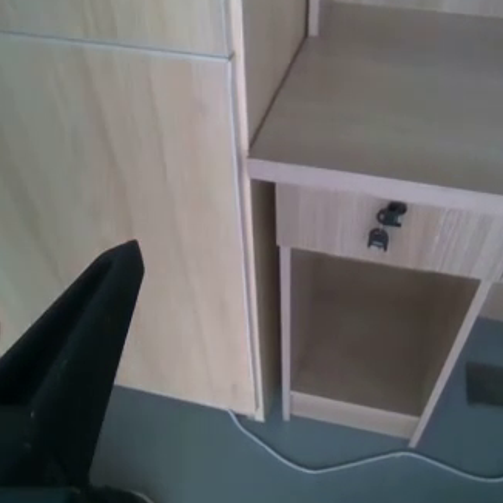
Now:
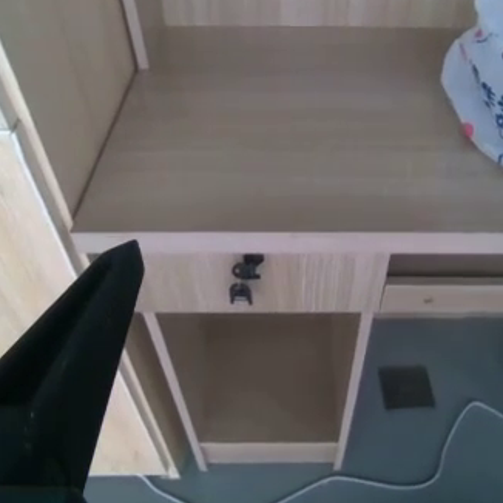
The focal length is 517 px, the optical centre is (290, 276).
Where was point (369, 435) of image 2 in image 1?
[448, 423]
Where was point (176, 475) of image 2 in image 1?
[261, 419]
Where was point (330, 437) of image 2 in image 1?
[414, 411]
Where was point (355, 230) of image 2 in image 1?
[500, 194]
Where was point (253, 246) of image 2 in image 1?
[402, 193]
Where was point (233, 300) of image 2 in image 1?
[370, 244]
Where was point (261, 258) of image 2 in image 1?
[404, 208]
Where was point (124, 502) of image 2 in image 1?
[211, 432]
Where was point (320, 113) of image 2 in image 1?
[473, 92]
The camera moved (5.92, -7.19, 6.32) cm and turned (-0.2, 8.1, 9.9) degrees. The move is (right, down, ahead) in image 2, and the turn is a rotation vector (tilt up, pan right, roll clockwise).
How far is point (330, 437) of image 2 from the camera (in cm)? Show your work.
Same point in image 1: (414, 411)
Lens distortion: small
Without the rotation = (414, 411) rotated by (0.2, -8.1, -9.9) degrees = (359, 389)
Shift in y = 389 - 437 = -48 px
Pixels from centre = 389 - 276 = 113 px
Depth = (focal length * move down - pixels from centre * move ahead) / shift = (517 * (-7.19) - 113 * 6.32) / (-48) = (-3717.23 - 714.16) / (-48) = -4431.39 / (-48) = 92.3 cm
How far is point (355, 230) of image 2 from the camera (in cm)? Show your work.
Same point in image 1: (500, 194)
Lens distortion: small
Without the rotation = (500, 194) rotated by (0.2, -8.1, -9.9) degrees = (403, 168)
Shift in y = 168 - 230 = -62 px
Pixels from centre = 168 - 276 = -108 px
Depth = (focal length * move down - pixels from centre * move ahead) / shift = (517 * (-7.19) - (-108) * 6.32) / (-62) = (-3717.23 - (-682.56)) / (-62) = -3034.67 / (-62) = 48.9 cm
